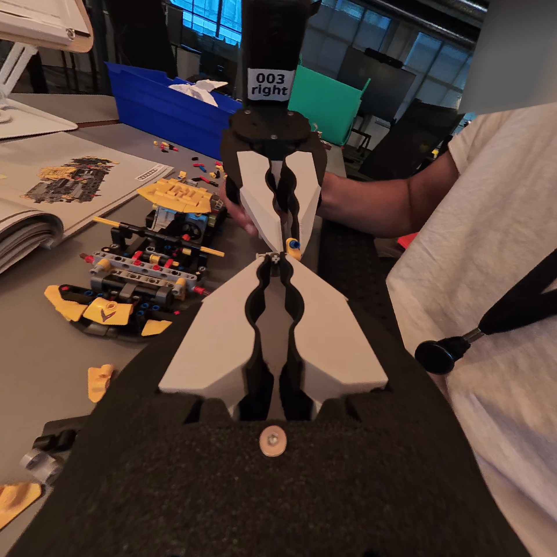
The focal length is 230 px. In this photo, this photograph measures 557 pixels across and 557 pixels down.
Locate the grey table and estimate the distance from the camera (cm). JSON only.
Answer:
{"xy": [45, 361], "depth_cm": 15.5}

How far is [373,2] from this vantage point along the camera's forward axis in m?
4.662

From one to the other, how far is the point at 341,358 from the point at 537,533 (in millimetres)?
216

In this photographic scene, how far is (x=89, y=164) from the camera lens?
0.352 meters

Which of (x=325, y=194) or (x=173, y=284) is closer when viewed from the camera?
(x=173, y=284)

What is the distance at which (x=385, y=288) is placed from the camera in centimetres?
31.1

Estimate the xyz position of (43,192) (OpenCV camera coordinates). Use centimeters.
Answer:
(-27.2, -10.0, 27.1)

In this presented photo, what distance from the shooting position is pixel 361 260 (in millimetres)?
349

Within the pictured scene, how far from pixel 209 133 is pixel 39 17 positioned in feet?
0.863

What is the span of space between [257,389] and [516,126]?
36.3cm

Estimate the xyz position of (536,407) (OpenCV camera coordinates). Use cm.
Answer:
(17.3, 8.6, 15.7)

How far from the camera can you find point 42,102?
1.576 ft

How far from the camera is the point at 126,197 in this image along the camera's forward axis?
12.54 inches

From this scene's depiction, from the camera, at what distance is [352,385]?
0.065 metres

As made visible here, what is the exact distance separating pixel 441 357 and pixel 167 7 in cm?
405.0

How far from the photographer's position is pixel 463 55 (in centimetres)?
488.3

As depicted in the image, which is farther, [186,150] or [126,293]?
[186,150]

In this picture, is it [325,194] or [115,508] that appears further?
[325,194]
